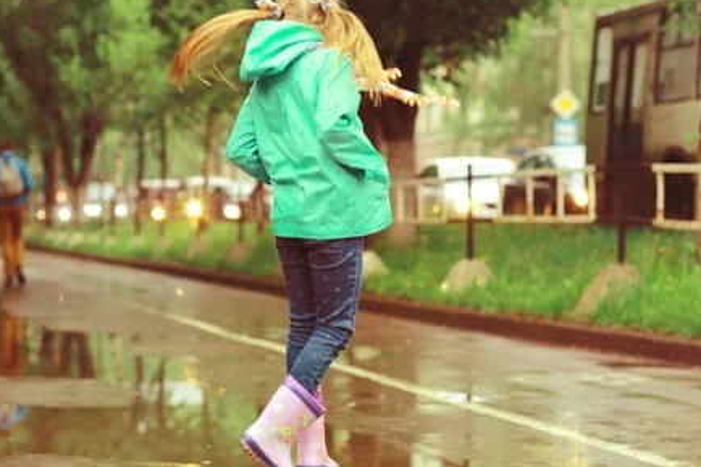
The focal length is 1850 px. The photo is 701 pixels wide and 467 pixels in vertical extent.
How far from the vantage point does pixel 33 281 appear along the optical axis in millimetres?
26586

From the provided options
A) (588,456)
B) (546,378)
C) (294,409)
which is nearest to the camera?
(294,409)

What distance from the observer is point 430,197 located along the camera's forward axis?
44.8 metres

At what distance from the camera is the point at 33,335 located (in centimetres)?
1560

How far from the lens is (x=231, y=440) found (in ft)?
28.4

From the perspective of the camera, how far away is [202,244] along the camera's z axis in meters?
33.8

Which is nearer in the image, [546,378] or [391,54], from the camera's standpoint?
[546,378]

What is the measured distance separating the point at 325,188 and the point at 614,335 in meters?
8.24

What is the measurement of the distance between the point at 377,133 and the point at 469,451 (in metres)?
18.2

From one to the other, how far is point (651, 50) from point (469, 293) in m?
9.83

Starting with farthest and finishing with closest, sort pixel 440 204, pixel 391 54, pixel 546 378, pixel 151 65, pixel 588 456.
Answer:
1. pixel 151 65
2. pixel 440 204
3. pixel 391 54
4. pixel 546 378
5. pixel 588 456

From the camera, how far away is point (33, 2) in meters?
28.9

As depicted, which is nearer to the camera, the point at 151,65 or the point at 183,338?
the point at 183,338

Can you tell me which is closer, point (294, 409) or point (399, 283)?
point (294, 409)

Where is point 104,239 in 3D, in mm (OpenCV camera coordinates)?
(-5945, 156, 44542)

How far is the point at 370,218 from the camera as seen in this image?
6667mm

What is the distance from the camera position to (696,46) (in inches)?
1002

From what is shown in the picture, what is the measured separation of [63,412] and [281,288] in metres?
13.1

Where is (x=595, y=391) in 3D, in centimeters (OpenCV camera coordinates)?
(147, 95, 1110)

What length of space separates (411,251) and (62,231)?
32335mm

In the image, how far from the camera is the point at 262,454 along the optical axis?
21.3 feet

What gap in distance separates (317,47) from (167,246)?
104ft

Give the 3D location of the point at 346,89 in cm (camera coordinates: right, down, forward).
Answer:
(-1, -51, 656)
